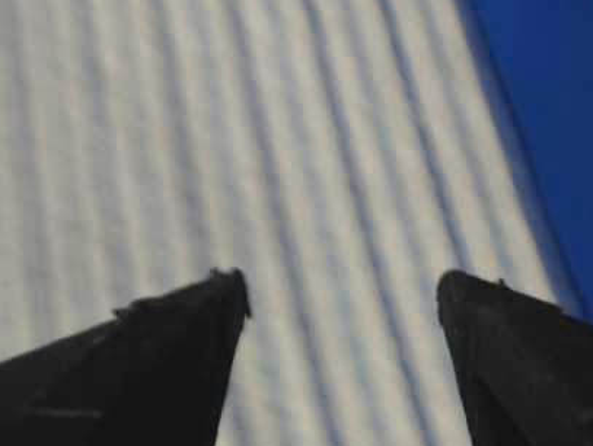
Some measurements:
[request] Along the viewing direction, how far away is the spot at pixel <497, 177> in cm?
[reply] 32.3 centimetres
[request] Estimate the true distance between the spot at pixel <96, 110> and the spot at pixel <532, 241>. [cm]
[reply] 16.1 centimetres
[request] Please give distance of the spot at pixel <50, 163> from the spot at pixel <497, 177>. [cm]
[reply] 15.6 centimetres
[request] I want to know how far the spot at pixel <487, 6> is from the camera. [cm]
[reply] 35.0 centimetres
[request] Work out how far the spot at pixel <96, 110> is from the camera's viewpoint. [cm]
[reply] 34.6 centimetres
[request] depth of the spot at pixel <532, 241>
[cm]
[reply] 31.4 centimetres
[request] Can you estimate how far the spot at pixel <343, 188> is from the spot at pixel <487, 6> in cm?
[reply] 9.0 centimetres
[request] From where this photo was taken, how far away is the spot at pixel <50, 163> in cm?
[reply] 33.9 centimetres
